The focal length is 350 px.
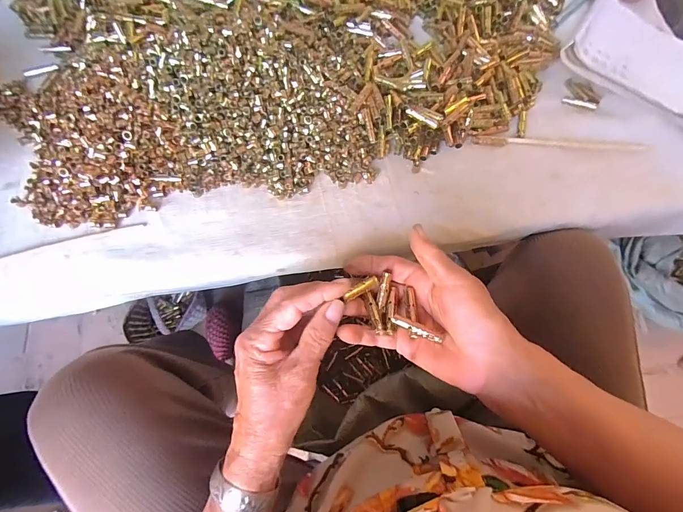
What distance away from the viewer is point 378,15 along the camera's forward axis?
18.53 inches

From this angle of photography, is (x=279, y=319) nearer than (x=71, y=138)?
Yes

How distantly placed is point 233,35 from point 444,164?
0.28 m

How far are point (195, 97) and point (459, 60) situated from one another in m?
0.34

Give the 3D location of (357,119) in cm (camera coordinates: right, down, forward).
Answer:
(1.8, -16.0, 40.7)

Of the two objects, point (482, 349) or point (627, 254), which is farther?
point (627, 254)

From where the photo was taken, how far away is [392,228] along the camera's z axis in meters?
0.38

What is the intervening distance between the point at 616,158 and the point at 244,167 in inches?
16.97

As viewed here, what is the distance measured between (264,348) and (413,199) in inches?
9.19

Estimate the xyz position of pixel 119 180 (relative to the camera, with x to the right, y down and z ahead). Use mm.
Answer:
(-244, -83, 382)

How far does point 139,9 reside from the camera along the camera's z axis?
43.9cm

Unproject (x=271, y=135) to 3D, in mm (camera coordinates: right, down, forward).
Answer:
(-80, -138, 398)

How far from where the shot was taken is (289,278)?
0.50 metres

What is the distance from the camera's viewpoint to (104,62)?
1.315ft

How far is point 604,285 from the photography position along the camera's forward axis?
35.0cm

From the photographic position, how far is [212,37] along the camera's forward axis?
0.38 metres

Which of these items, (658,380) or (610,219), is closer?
(610,219)

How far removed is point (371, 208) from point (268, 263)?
0.13 meters

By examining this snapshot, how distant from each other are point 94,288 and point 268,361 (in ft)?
0.80

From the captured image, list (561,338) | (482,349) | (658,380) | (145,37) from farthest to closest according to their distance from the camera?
(658,380) > (145,37) > (561,338) > (482,349)

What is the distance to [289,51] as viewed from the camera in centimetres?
39.3

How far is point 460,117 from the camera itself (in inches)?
15.75

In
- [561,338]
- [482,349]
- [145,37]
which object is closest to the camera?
[482,349]
